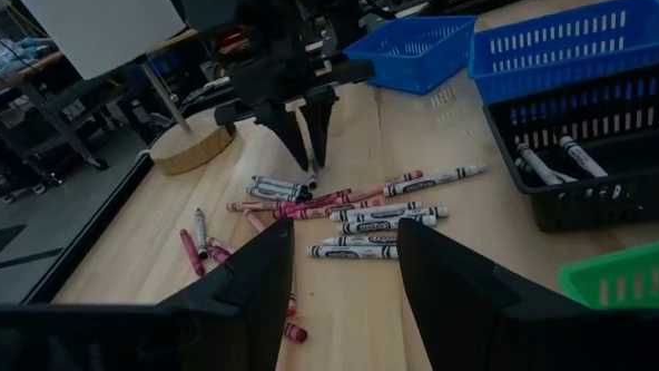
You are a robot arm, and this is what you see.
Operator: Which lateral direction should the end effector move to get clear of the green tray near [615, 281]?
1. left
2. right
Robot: 1.
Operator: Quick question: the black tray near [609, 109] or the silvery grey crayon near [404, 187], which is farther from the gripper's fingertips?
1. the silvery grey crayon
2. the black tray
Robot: 2.
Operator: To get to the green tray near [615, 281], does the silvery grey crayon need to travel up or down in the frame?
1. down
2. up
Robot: 1.
